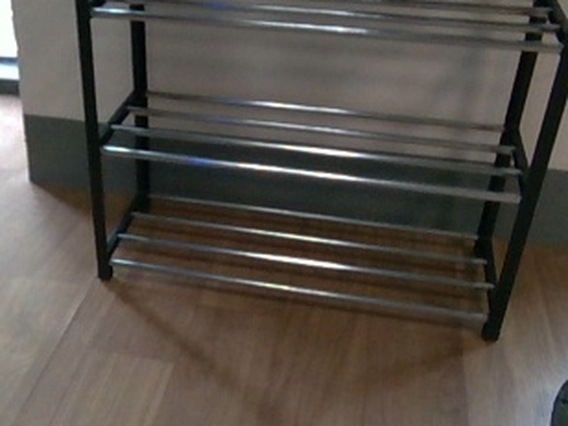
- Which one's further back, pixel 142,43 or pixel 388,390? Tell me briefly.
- pixel 142,43
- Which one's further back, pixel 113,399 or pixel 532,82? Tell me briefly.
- pixel 532,82
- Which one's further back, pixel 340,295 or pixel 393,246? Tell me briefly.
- pixel 393,246
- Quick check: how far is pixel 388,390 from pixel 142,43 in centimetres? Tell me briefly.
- Somewhere around 57.1cm.
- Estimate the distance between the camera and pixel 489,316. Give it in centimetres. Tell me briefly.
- 92.2cm.
